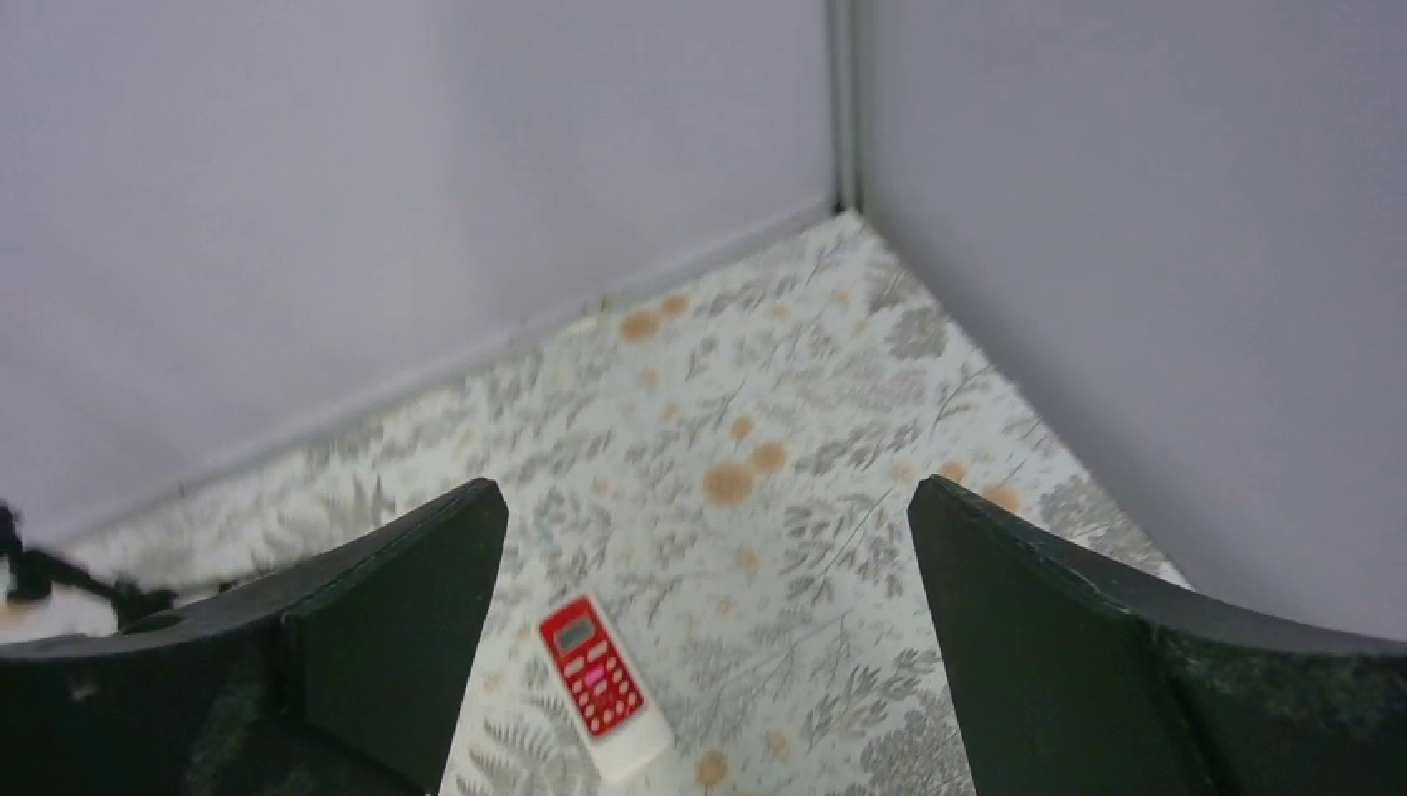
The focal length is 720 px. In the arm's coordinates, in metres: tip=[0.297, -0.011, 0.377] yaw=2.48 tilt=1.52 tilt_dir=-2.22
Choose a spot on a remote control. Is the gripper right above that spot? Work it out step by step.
Remote control: at (601, 684)
Spot straight below the gripper: (824, 789)
Error right in the image ≈ -0.144 m
Error up in the image ≈ 0.066 m
Image right, in the arm's axes = (cos(yaw), sin(yaw)) = (cos(2.48), sin(2.48)) = (-0.789, 0.614)
Image up, in the arm's axes = (-sin(yaw), cos(yaw)) = (-0.614, -0.789)
Move = error right · image right + error up · image up = -0.144 · (-0.789, 0.614) + 0.066 · (-0.614, -0.789) = (0.073, -0.140) m
New position = tip + move = (0.297, -0.011) + (0.073, -0.140) = (0.370, -0.151) m
Distance to move = √(0.073² + (-0.140)²) = 0.158 m
Lined up (within 0.02 m)? 0.158 ≥ 0.02, so no
